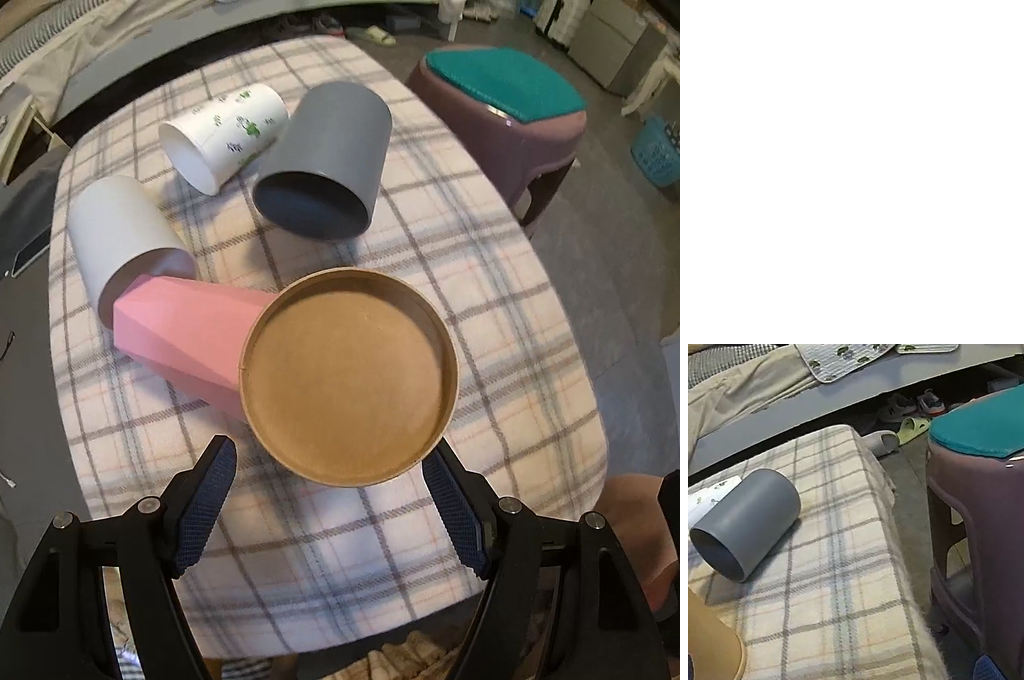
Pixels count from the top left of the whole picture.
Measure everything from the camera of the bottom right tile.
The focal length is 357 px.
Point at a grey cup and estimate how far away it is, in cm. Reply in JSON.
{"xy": [746, 524], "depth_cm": 31.4}
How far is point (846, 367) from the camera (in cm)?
131.2
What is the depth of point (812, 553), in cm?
33.1
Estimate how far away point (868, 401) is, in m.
1.58
